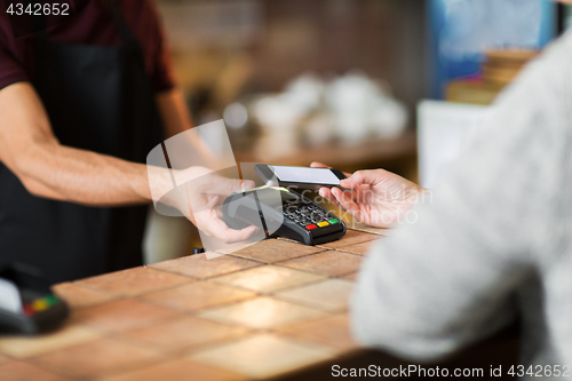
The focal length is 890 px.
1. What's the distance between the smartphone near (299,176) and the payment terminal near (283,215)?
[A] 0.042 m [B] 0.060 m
[B] 0.060 m
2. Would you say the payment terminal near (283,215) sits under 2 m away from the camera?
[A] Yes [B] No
[A] Yes
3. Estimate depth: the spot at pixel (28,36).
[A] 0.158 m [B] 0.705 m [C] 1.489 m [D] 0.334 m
[C] 1.489 m
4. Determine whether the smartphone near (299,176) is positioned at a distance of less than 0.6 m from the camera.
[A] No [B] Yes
[A] No
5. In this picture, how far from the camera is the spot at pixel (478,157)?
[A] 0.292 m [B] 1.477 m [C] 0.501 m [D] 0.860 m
[D] 0.860 m
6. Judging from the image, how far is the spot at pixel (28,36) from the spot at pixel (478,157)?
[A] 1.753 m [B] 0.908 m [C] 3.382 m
[B] 0.908 m
